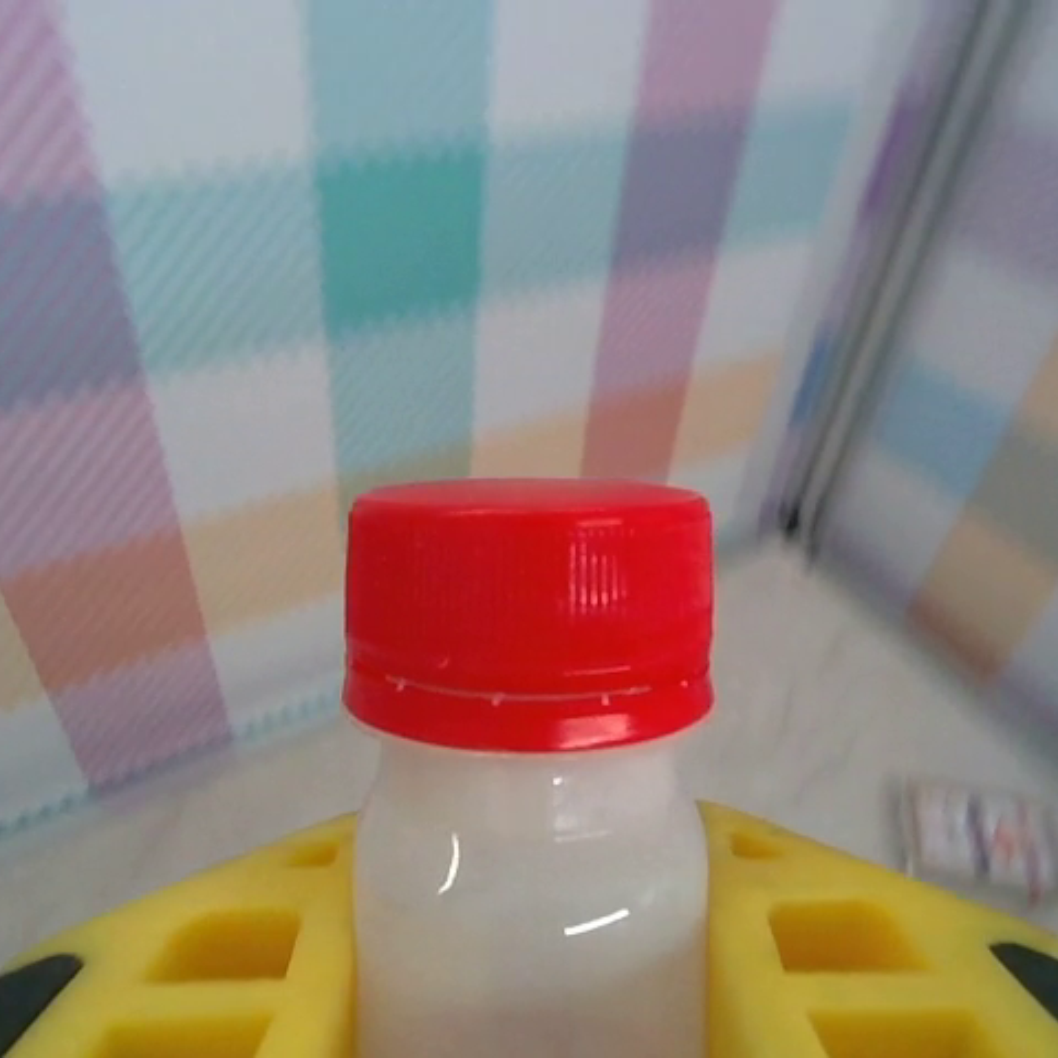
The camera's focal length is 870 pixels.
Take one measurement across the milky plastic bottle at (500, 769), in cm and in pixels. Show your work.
Actual span ≈ 2.3 cm
Edges: (380, 769), (673, 769)
Span in pixels = 673 - 380 = 293 px
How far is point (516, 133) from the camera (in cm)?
41.9
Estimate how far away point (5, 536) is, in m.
0.400
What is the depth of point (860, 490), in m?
0.743
